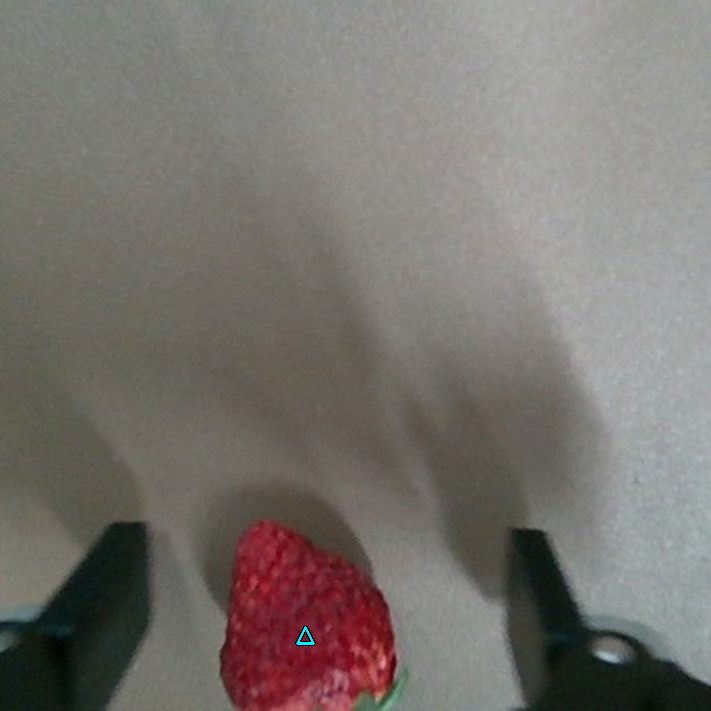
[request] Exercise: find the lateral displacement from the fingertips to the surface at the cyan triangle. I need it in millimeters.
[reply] Left by 2 mm.
